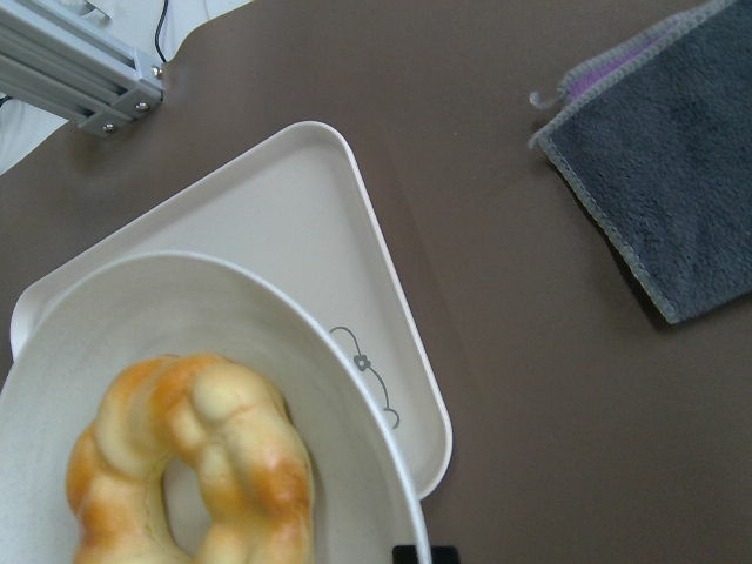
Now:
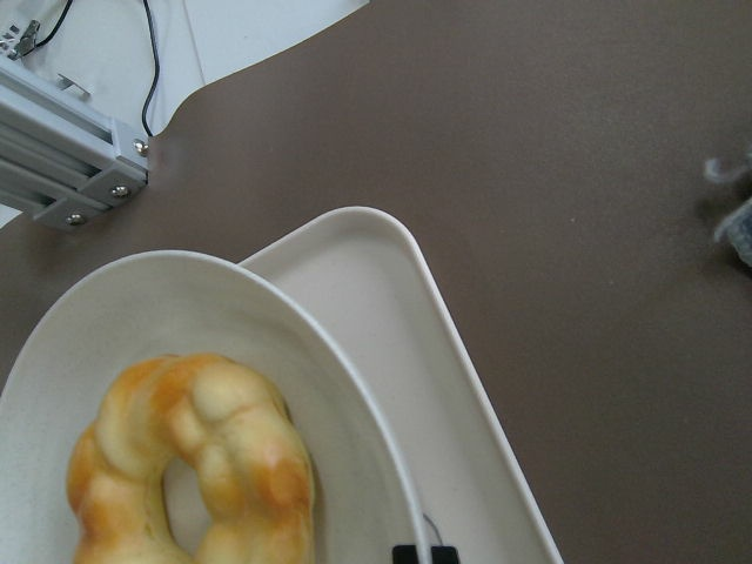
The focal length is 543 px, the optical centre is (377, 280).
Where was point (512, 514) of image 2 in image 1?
[399, 324]
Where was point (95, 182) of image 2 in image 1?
[124, 99]
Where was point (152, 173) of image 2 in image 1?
[166, 92]
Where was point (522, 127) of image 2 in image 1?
[428, 65]
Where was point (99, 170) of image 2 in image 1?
[126, 90]
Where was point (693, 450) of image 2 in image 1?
[508, 283]
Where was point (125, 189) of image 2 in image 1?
[145, 105]
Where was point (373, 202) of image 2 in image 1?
[323, 118]
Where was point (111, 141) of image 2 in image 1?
[134, 67]
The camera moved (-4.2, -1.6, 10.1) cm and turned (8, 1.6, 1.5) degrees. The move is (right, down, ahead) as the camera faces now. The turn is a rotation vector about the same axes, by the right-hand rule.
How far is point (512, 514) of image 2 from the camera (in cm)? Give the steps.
In image 1: (399, 324)
Lens distortion: small
With the camera's turn undone = (399, 324) rotated by (-8, -1.6, -1.5) degrees = (386, 401)
Shift in x = 386 - 512 = -126 px
Pixels from centre = 386 - 377 = 9 px
Depth = (focal length * move right - pixels from centre * move ahead) / shift = (543 * (-4.2) - 9 * 10.1) / (-126) = (-2280.6 - 90.9) / (-126) = -2371.5 / (-126) = 18.8 cm
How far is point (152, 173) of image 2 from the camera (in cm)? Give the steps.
In image 1: (166, 92)
Lens distortion: small
With the camera's turn undone = (166, 92) rotated by (-8, -1.6, -1.5) degrees = (153, 177)
Shift in y = 177 - 173 = 4 px, too small to triangulate
Depth by eye ≈ 29.8 cm
